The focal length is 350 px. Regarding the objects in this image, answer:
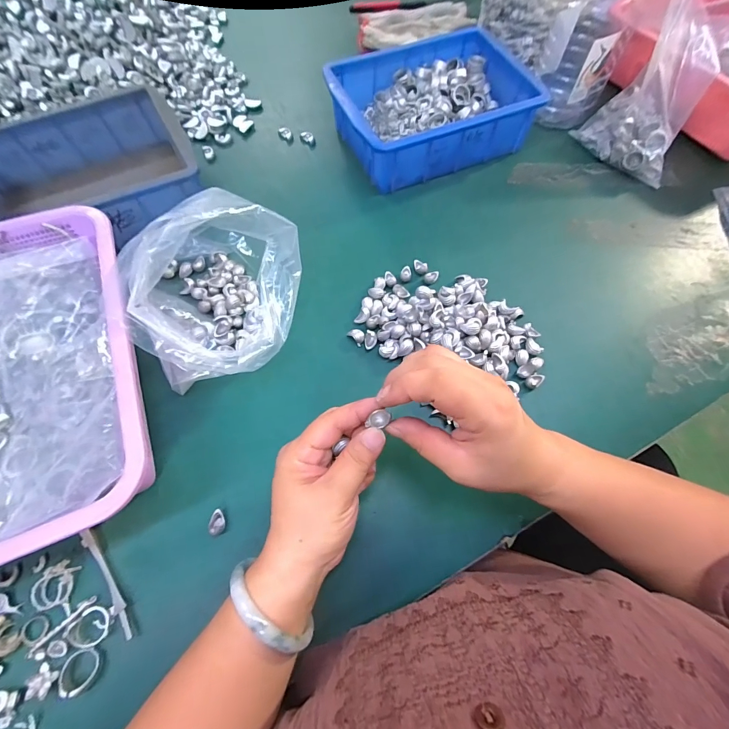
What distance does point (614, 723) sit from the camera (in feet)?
0.468

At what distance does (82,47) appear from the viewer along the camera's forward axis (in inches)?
18.87

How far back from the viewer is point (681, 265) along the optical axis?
16.62 inches

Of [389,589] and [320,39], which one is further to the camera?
[320,39]

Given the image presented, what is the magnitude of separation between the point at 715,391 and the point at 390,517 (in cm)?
35.6

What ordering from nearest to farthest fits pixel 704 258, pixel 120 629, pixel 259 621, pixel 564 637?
1. pixel 564 637
2. pixel 259 621
3. pixel 120 629
4. pixel 704 258

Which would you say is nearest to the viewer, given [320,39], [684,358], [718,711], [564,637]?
[718,711]

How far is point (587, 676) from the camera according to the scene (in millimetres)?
159

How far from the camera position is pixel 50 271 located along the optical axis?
34.3cm

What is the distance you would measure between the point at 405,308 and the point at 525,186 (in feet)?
0.845

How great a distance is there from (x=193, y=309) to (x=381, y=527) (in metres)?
0.297

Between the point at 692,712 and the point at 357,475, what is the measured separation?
17.9 cm

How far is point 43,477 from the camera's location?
0.285 meters

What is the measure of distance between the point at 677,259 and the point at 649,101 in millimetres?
201

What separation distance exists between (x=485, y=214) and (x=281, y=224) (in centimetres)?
27.2

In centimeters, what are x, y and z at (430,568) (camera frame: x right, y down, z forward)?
(5.7, 17.7, 30.2)

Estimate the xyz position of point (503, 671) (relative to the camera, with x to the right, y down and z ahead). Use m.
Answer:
(0.070, 0.155, 0.175)

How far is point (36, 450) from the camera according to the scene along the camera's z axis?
0.967ft

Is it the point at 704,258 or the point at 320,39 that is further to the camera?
the point at 320,39

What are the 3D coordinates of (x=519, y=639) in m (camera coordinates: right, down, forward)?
(0.083, 0.147, 0.184)

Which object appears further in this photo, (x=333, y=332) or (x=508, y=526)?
(x=333, y=332)

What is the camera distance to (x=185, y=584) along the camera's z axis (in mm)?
289

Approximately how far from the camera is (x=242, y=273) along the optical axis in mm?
405
